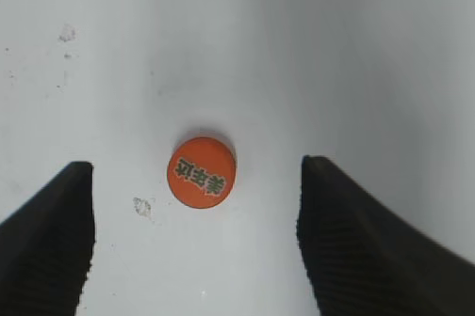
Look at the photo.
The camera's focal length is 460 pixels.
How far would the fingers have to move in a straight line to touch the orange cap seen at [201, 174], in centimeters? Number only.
6.6
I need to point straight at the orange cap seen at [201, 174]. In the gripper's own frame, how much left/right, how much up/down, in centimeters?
right 0.2, down 3.2
